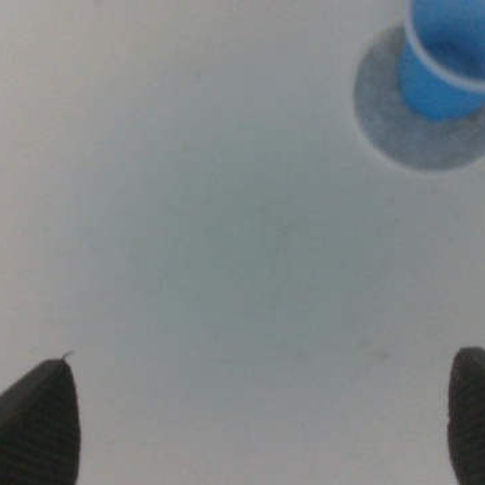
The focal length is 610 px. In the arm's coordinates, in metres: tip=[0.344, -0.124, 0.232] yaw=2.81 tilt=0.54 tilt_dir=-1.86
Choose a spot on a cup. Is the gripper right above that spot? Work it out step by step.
Cup: pixel (476, 65)
Where the gripper would land: (271, 360)
Offset right in the image ≈ 0.119 m
Offset up in the image ≈ 0.153 m
Image right, in the arm's axes = (cos(yaw), sin(yaw)) = (cos(2.81), sin(2.81)) = (-0.946, 0.326)
Image up, in the arm's axes = (-sin(yaw), cos(yaw)) = (-0.326, -0.946)
Move = offset right · image right + offset up · image up = 0.119 · (-0.946, 0.326) + 0.153 · (-0.326, -0.946) = (-0.162, -0.106) m
Target = tip + move = (0.344, -0.124) + (-0.162, -0.106) = (0.182, -0.230) m
Distance to move = √((-0.162)² + (-0.106)²) = 0.194 m
Lined up (within 0.02 m)? 0.194 ≥ 0.02, so no
